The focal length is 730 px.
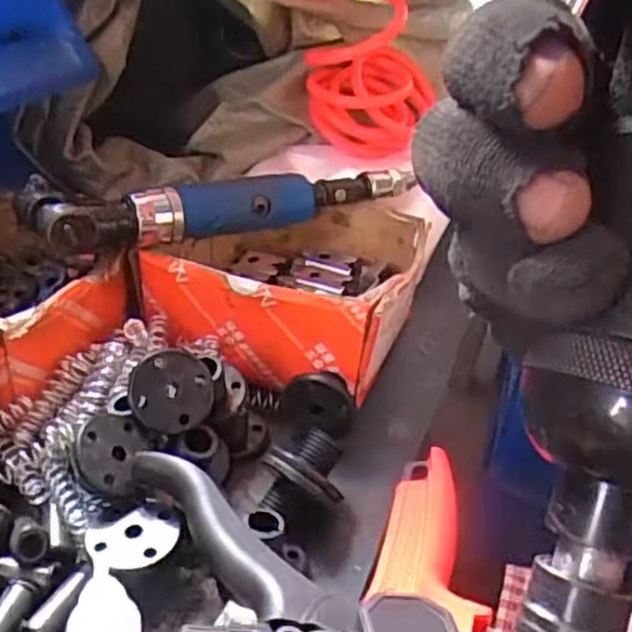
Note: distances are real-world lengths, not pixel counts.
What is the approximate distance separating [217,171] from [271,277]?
11.1 centimetres

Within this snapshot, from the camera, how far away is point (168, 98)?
0.698 metres

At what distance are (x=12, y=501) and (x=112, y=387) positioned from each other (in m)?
0.076

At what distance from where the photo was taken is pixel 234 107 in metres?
0.620

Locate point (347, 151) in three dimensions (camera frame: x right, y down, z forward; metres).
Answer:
(0.025, -0.134, 0.591)

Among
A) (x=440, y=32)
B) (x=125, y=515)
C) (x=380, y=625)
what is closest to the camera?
(x=380, y=625)

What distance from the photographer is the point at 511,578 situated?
1.533ft

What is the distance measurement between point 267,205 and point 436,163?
341 millimetres

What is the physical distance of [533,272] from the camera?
0.121 m

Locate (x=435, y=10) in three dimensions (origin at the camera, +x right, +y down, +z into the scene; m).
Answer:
(0.099, -0.254, 0.609)

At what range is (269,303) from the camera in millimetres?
420

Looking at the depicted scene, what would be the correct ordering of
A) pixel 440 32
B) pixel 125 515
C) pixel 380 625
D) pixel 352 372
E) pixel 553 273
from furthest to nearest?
pixel 440 32
pixel 352 372
pixel 125 515
pixel 380 625
pixel 553 273

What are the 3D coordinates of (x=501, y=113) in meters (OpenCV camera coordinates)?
(0.031, -0.033, 0.122)

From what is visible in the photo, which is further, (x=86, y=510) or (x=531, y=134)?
(x=86, y=510)

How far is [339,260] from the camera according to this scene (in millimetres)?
541

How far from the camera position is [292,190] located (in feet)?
1.616

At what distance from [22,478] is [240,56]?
42.6 centimetres

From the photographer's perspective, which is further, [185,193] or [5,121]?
[5,121]

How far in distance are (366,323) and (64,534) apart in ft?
0.621

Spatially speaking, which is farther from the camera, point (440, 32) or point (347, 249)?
point (440, 32)

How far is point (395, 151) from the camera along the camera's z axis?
0.595 meters

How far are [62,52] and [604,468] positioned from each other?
511mm

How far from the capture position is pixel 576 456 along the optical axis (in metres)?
0.137
